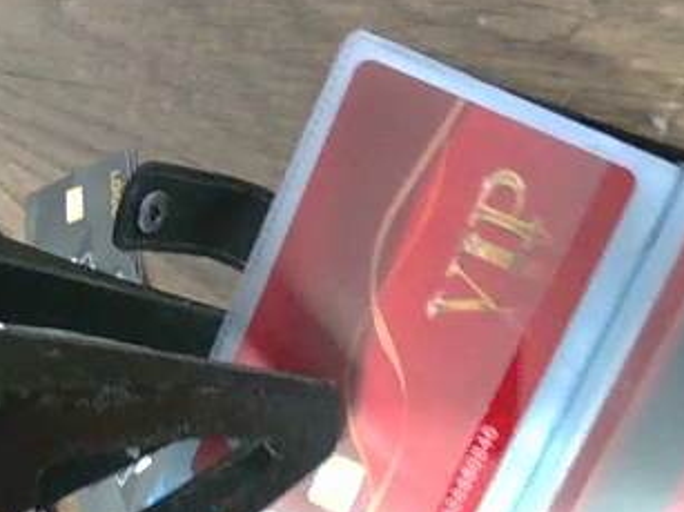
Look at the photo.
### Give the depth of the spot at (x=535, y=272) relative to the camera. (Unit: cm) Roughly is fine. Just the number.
16

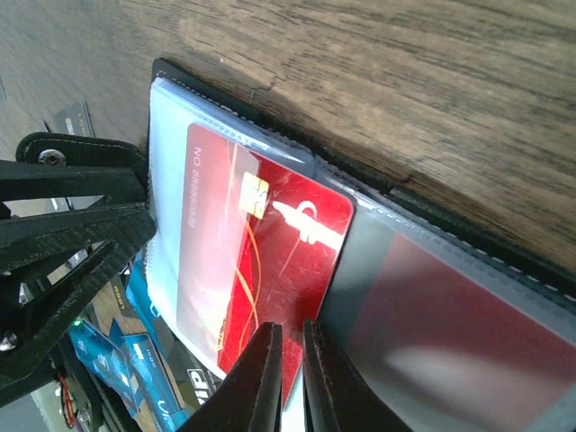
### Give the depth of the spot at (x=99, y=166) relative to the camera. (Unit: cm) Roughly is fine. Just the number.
15

